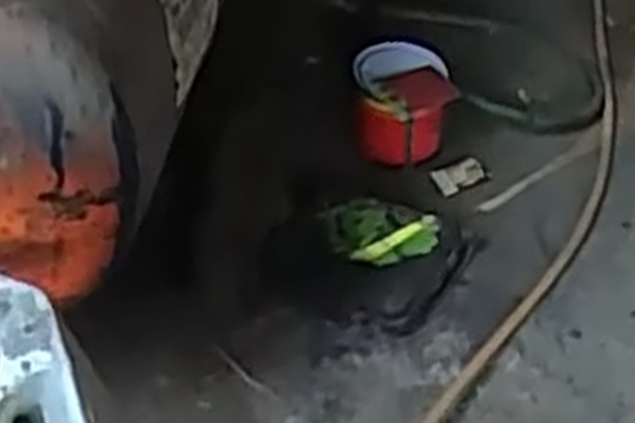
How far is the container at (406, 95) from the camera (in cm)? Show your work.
Opposite edges: (404, 39), (404, 166)
Physical size ≈ 10.0 cm
Size in pixels = 166 − 39 = 127 px
Focal length ≈ 1220 px
Distance = focal length × physical size / size in pixels = 1220 × 10.0 / 127 = 96.1 cm
